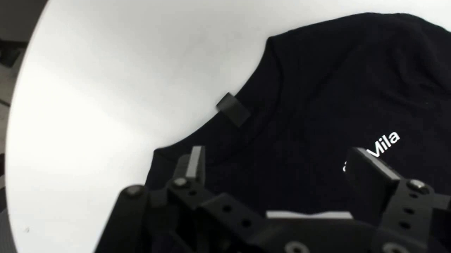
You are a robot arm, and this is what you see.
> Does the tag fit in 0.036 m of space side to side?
yes
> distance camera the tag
about 0.305 m
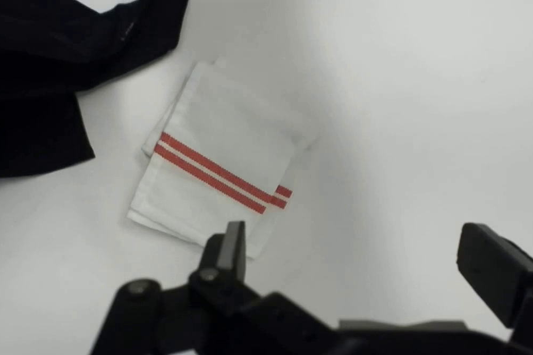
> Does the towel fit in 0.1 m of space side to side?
no
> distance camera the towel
about 0.447 m
